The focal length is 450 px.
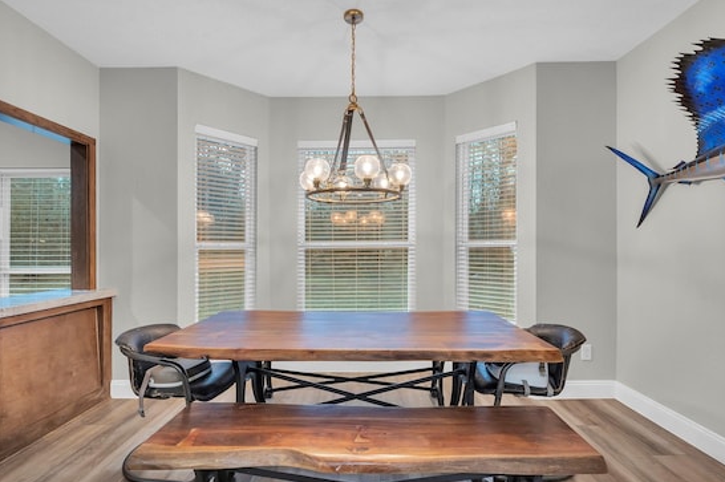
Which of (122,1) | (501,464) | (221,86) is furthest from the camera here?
(221,86)

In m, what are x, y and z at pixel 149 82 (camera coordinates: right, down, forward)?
(-1.77, -1.31, 3.69)

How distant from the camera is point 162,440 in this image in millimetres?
1757

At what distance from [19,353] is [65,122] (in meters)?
1.67

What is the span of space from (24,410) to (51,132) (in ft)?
6.12

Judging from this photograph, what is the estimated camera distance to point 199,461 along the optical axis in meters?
1.66

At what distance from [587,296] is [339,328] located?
2.30 m

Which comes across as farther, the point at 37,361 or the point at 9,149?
the point at 9,149

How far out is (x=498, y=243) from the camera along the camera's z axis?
4031 millimetres

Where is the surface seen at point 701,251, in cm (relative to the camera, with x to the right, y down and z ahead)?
(210, 7, 283)

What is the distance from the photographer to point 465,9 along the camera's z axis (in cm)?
284

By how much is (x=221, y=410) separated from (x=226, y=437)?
29cm

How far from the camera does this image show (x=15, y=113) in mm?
2808

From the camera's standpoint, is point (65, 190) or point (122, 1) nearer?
point (122, 1)

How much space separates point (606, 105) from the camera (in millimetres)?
3677

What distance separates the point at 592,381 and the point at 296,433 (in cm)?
289

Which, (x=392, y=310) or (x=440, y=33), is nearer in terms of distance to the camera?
(x=440, y=33)

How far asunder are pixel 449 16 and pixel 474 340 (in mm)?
2071

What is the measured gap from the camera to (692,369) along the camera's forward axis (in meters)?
2.89

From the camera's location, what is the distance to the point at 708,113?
260 cm

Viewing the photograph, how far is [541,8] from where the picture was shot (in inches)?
112

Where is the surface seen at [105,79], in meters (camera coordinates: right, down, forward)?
(-2.13, -1.34, 3.70)

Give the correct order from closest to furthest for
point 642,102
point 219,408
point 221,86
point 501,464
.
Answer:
1. point 501,464
2. point 219,408
3. point 642,102
4. point 221,86
